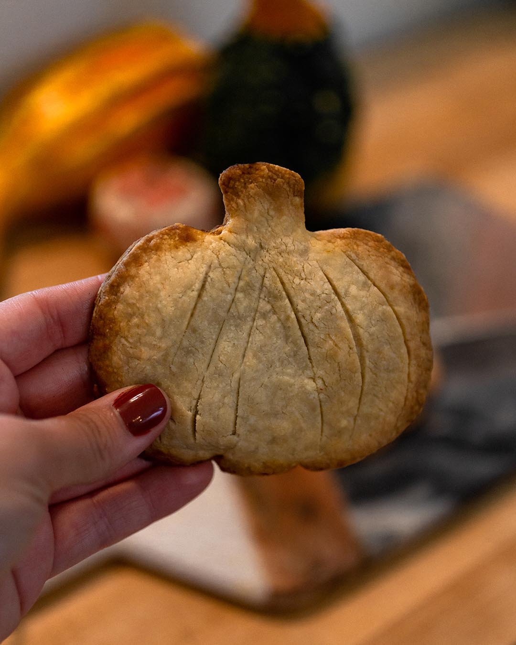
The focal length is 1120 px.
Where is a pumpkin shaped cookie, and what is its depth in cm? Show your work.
Location: (267, 333)
Endpoints: (100, 295), (430, 370)
Apparent size = sqrt((430 - 100)^2 + (370 - 295)^2) = 338 px
Physical size: about 9.9 cm
Depth = focal length * physical size / apparent size = 1120 * 9.9 / 338 = 32.8 cm
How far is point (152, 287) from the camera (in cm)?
32.2
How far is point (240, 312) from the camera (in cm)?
32.4
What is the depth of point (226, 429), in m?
0.329
